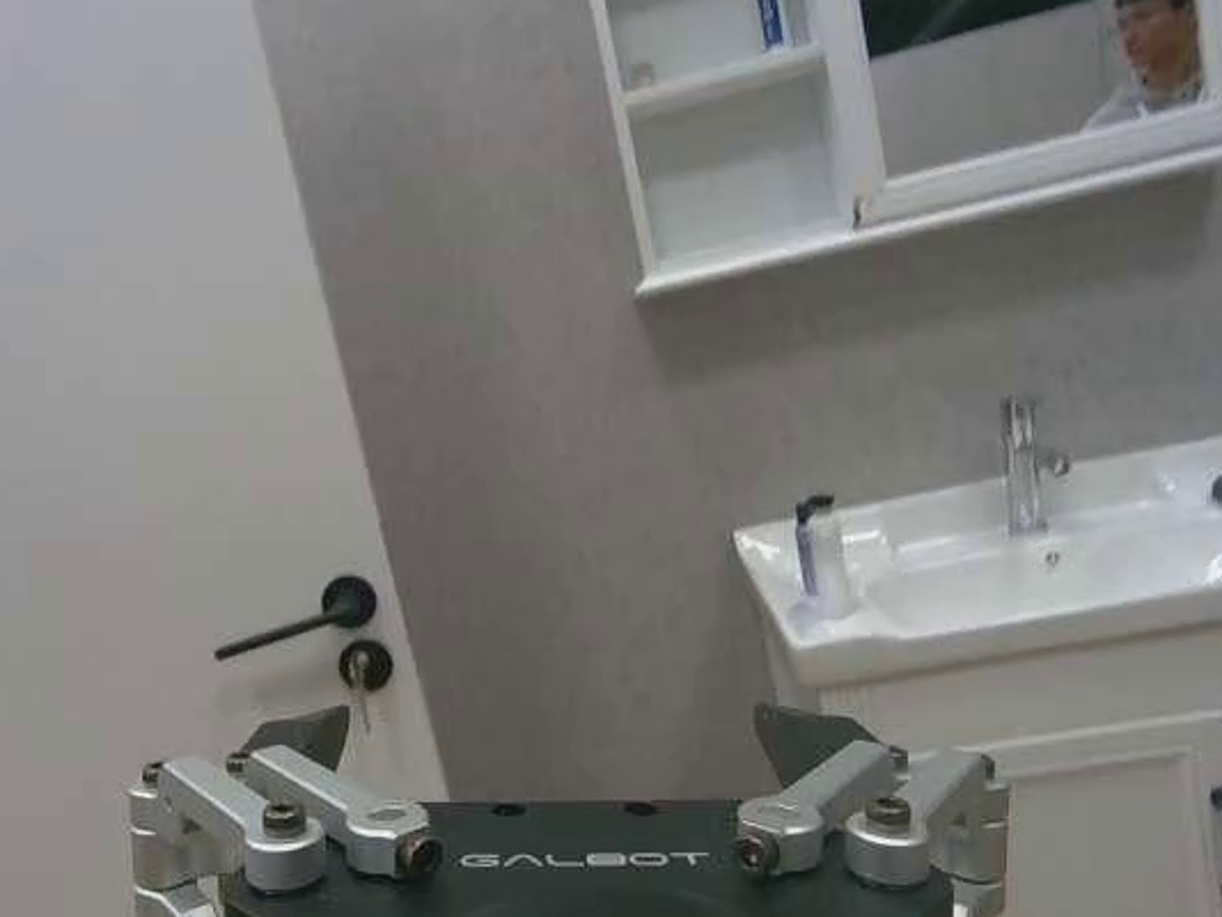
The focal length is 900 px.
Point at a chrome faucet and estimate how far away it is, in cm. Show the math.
Location: (1025, 459)
Edges: (1031, 400), (1041, 530)
Size in pixels = sqrt((1041 - 1031)^2 + (530 - 400)^2) = 130 px
Real size ≈ 17.7 cm
Depth = focal length * real size / size in pixels = 900 * 17.7 / 130 = 122.5 cm
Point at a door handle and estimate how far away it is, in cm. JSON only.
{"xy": [349, 601], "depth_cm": 82.6}
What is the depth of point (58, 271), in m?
0.79
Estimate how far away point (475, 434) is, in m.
1.32
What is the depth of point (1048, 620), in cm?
82.3
